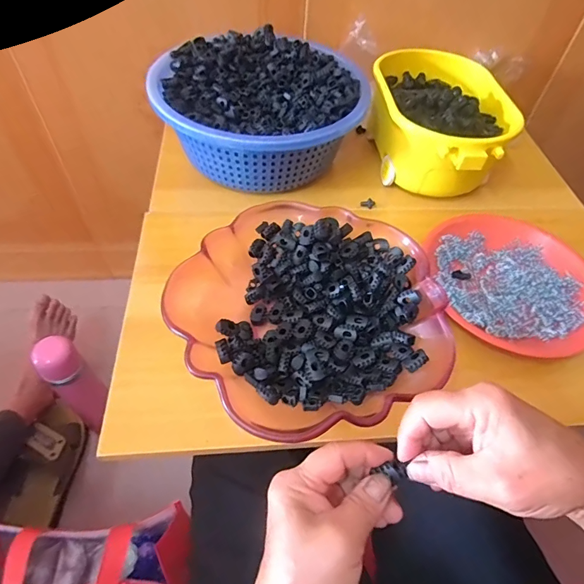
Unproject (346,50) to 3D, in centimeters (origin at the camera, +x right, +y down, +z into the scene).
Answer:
(8.8, -38.7, 64.8)

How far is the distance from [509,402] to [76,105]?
2.529 feet

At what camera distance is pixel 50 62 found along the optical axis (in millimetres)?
629

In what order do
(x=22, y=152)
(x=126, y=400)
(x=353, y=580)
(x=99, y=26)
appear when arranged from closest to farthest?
(x=353, y=580) → (x=126, y=400) → (x=99, y=26) → (x=22, y=152)

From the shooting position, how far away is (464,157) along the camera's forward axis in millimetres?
470

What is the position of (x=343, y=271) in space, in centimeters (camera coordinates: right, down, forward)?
(5.3, -2.1, 41.9)

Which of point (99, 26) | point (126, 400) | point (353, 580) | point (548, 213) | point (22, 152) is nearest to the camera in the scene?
point (353, 580)

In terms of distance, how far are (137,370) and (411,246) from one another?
295 mm

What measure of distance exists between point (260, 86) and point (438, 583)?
595 mm

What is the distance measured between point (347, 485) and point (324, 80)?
0.473 meters

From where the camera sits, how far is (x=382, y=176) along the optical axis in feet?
1.868

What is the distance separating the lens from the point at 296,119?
48.9 cm

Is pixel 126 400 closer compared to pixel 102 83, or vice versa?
pixel 126 400

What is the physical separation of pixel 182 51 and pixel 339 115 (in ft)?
0.777

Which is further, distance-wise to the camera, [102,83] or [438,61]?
[102,83]

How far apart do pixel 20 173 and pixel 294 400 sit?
2.537 ft

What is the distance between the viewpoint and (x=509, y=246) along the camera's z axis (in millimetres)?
496

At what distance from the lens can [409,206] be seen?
54.2cm

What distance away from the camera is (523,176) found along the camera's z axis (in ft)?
1.949

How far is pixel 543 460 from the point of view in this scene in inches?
8.45

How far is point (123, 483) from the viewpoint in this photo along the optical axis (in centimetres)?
79.7

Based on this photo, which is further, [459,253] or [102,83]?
[102,83]

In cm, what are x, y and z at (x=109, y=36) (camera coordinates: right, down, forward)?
(-28.5, -39.8, 62.9)
